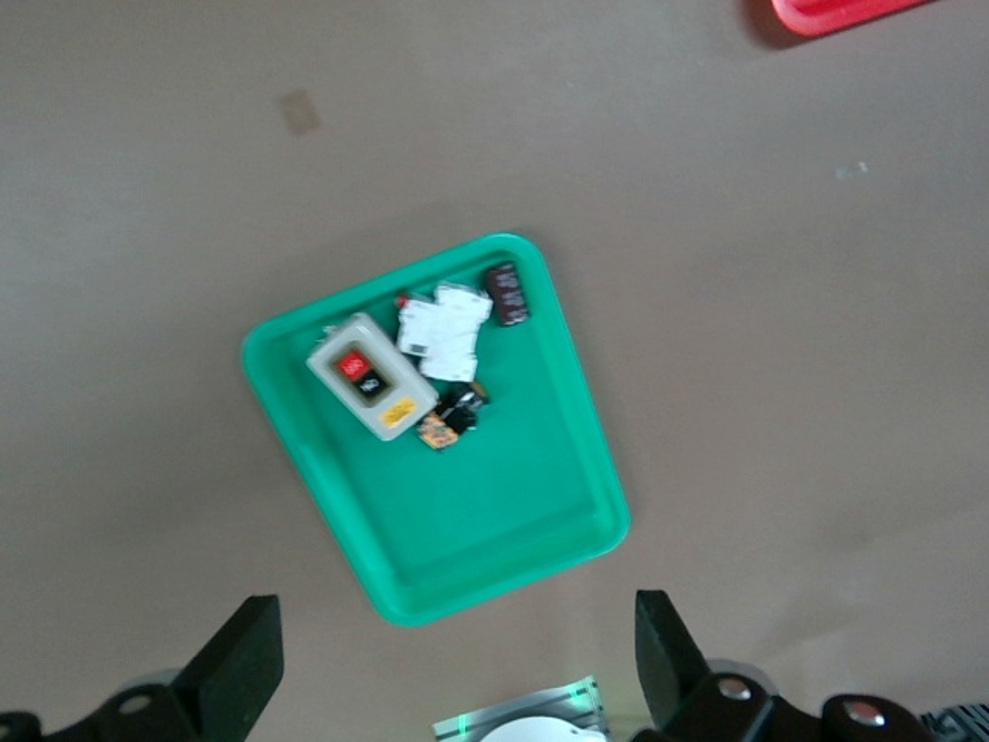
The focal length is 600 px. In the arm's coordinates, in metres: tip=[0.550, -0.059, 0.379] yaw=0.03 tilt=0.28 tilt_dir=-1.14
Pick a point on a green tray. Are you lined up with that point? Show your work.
Green tray: at (458, 526)
Going straight down, the gripper lands at: (438, 312)
Offset right in the image ≈ 0.008 m
Offset up in the image ≈ -0.224 m
Image right, in the arm's axes = (cos(yaw), sin(yaw)) = (cos(0.03), sin(0.03)) = (1.000, 0.030)
Image up, in the arm's axes = (-sin(yaw), cos(yaw)) = (-0.030, 1.000)
Move = offset right × image right + offset up × image up = 0.008 × (1.000, 0.030) + (-0.224) × (-0.030, 1.000) = (0.015, -0.224) m
New position = tip + move = (0.550, -0.059) + (0.015, -0.224) = (0.565, -0.283) m
Distance to move = √(0.015² + (-0.224)²) = 0.225 m
Lined up (within 0.02 m)? 0.225 ≥ 0.02, so no
